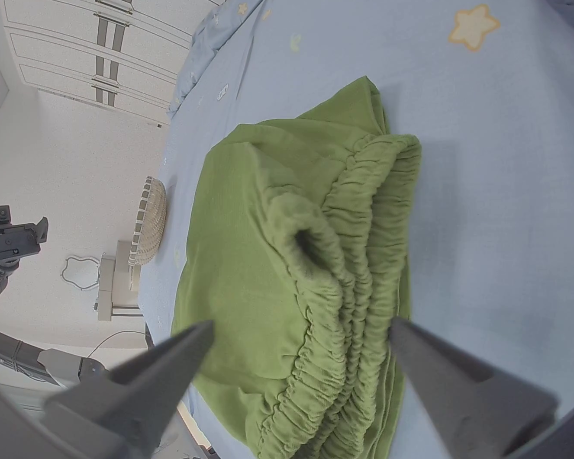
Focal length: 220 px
Operator: depth from camera for the spot at 230,87
Use a full sentence.
Robot: Relative to the camera, the spot at 230,87 sits at a depth of 36.1 cm.
Operator: depth from camera for the spot at 295,147
Use a full sentence.
Robot: Relative to the camera, the spot at 295,147 sits at a depth of 12.5 cm.
Operator: depth from camera for the spot at 91,225
Use a full sentence.
Robot: Relative to the camera, the spot at 91,225 sits at a depth of 253.5 cm.
Operator: depth from camera for the spot at 295,166
Use a full sentence.
Robot: Relative to the camera, the spot at 295,166 sits at a depth of 12.1 cm.
Operator: depth from camera for the spot at 428,310
Use a full sentence.
Robot: Relative to the camera, the spot at 428,310 sits at a depth of 9.1 cm.
